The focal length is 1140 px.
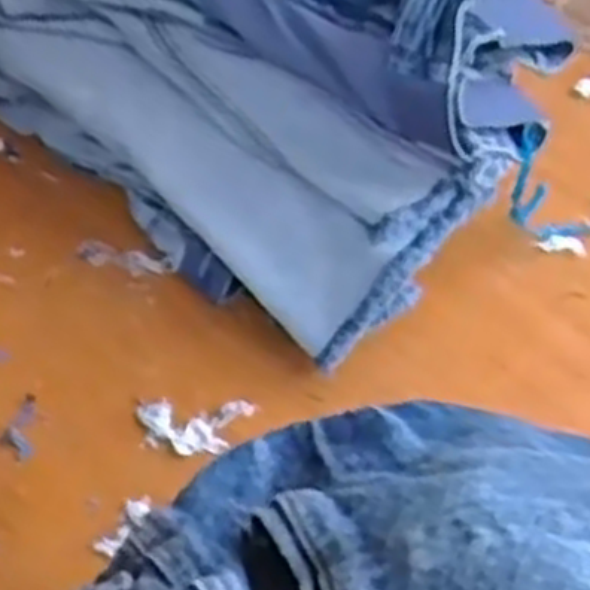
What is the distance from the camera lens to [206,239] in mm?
850

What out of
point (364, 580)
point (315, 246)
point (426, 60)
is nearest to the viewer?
point (364, 580)

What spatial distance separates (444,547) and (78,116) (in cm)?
66.3

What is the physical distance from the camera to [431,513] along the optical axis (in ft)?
1.02

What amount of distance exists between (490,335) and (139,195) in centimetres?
29.2

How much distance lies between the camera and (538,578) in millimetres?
270

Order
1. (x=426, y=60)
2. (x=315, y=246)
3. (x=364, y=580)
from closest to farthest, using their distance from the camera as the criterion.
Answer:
(x=364, y=580)
(x=426, y=60)
(x=315, y=246)

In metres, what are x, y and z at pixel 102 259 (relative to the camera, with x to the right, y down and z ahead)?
(-0.154, -0.028, 0.900)

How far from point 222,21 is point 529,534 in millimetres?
602

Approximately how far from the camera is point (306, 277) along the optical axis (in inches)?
32.24

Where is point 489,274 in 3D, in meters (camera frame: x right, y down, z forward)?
(0.147, -0.015, 0.885)

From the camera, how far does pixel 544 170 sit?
3.207 ft

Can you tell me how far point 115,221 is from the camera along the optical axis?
93.0 centimetres

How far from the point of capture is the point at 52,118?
0.94m

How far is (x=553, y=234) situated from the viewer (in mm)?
925

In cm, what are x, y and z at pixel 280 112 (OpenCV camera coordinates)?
(-1.1, -13.2, 83.0)

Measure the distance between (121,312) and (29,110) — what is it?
214 millimetres

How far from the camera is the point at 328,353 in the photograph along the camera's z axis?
31.55 inches

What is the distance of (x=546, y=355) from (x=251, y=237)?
0.23 metres

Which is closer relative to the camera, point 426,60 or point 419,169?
point 426,60

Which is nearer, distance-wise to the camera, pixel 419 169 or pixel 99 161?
pixel 419 169

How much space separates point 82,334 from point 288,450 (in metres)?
0.47

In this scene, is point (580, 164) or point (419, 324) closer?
point (419, 324)
